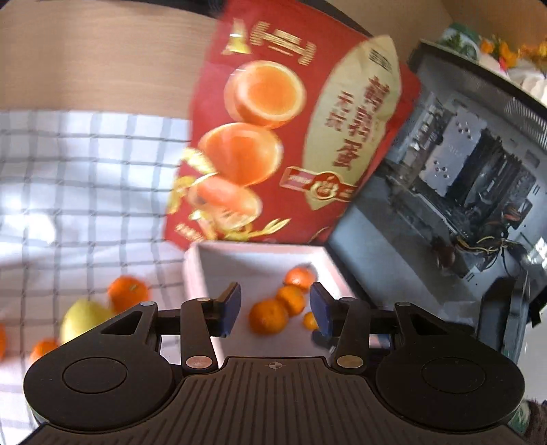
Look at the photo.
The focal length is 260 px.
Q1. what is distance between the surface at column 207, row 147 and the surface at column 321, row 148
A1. 5.0 inches

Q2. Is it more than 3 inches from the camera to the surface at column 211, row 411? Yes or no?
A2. no

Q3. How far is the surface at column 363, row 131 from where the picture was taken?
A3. 11.1 inches

